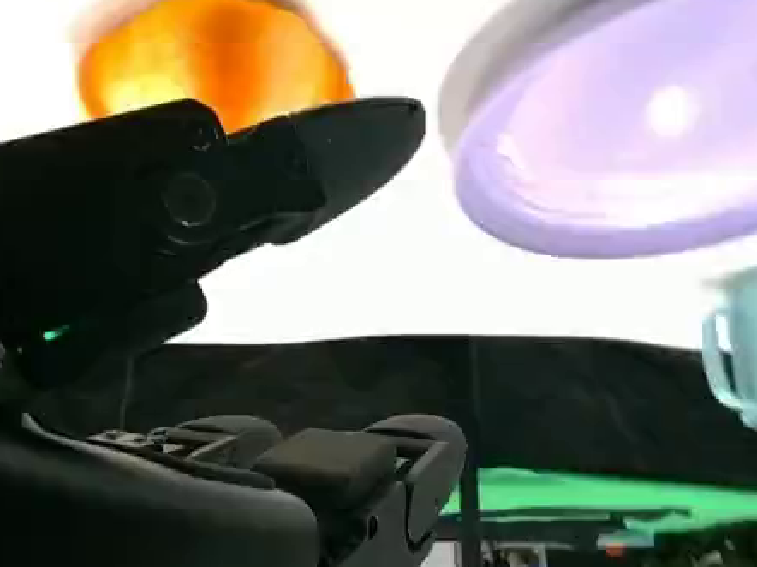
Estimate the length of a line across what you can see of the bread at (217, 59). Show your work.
Actual size ≈ 9.6 cm
Edge pixels: (89, 46), (347, 74)
Apparent size = √((347 − 89)² + (74 − 46)²) = 260 px
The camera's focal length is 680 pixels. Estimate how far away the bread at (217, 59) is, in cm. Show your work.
Depth = focal length × actual size ÷ apparent size = 680 × 9.6 ÷ 260 = 25.1 cm
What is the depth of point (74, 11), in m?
0.231
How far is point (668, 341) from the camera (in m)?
0.573
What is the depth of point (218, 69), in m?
0.234
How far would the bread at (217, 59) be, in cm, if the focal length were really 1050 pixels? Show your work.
Depth = focal length × actual size ÷ apparent size = 1050 × 9.6 ÷ 260 = 38.8 cm
